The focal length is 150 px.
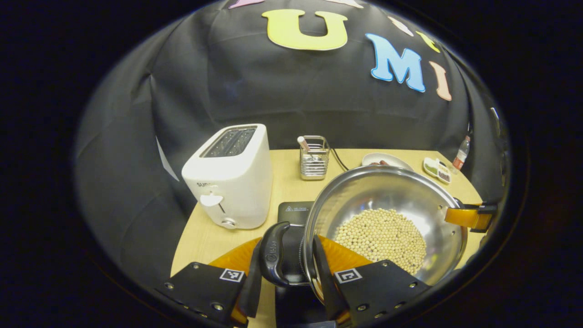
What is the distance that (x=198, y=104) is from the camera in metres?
0.445

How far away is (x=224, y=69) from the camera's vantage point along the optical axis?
0.379 metres

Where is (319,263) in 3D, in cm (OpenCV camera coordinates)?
(2.1, 8.1, 8.3)

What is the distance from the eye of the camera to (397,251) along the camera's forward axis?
0.146 m

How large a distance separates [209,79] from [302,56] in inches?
14.03

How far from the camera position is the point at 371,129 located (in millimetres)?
561

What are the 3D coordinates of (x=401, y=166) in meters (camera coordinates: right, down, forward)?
(0.429, -0.002, 0.452)

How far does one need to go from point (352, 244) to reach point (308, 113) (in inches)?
19.70

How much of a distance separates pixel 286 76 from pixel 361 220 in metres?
0.533

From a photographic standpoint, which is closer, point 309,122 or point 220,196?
point 220,196

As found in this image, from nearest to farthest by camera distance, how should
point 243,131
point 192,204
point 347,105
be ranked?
1. point 243,131
2. point 347,105
3. point 192,204

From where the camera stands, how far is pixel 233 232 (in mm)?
263

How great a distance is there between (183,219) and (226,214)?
467mm

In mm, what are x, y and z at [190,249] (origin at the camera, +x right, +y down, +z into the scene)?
(-216, 202, 204)

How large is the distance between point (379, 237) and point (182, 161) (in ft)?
2.575

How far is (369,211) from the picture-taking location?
0.744ft

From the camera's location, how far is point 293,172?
1.522 feet

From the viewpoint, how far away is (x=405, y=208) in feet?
0.707

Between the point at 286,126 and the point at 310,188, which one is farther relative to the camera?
the point at 286,126

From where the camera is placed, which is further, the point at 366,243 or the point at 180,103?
the point at 180,103

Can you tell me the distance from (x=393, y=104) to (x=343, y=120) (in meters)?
0.281

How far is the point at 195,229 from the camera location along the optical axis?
0.836 ft

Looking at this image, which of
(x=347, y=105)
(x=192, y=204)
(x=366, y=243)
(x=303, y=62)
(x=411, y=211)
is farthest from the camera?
(x=192, y=204)
